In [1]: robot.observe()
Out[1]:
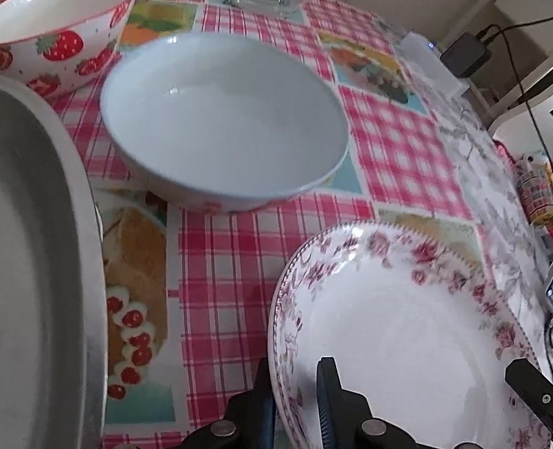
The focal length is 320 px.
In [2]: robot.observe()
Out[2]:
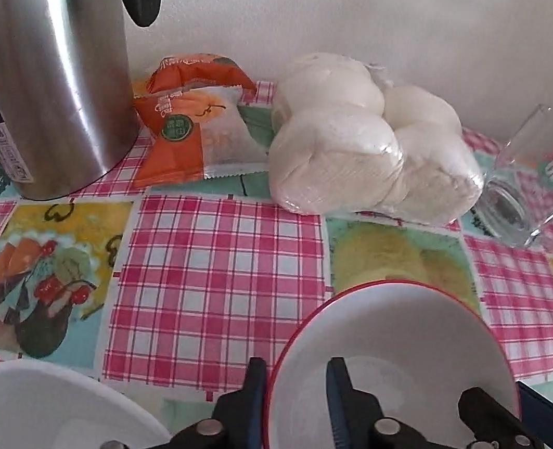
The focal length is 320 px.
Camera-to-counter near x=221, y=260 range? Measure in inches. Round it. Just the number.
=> 7
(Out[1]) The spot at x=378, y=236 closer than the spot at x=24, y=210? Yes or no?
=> no
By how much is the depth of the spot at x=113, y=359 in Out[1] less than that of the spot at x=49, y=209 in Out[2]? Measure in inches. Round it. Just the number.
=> 3
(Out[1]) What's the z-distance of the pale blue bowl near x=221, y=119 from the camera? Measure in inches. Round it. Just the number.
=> 6
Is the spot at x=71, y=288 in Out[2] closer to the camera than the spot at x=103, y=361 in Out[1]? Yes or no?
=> no
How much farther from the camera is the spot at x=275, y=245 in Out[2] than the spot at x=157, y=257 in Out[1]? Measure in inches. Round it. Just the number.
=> 2
